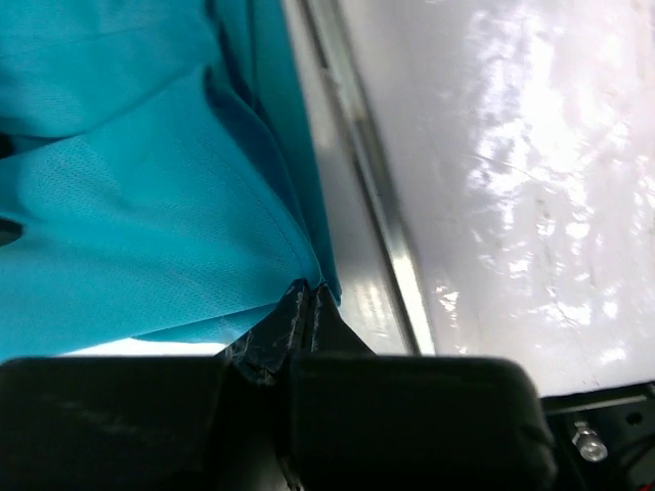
**Guess how far the spot at (584, 243) is from the lens. In centimeters, please.**
Roughly 14.6 centimeters

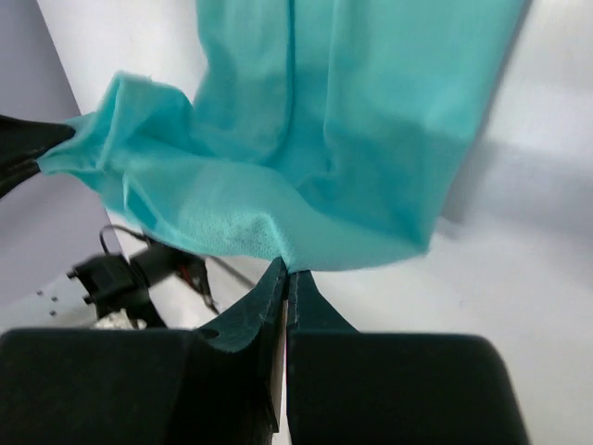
**Guess how far the spot at (4, 280) is from the lens. In centimeters, please.**
Roughly 70.6 centimeters

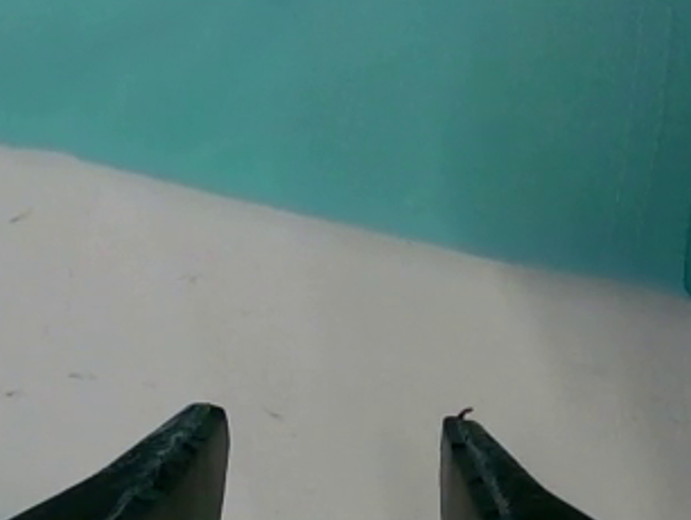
**Guess how far the spot at (32, 304) is from the lens. In centimeters, please.**
Roughly 34.8 centimeters

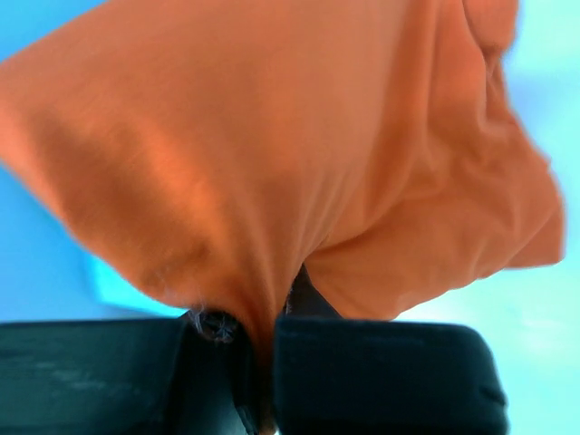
**Guess how far the spot at (468, 230) is from the lens. In centimeters, please.**
Roughly 18.0 centimeters

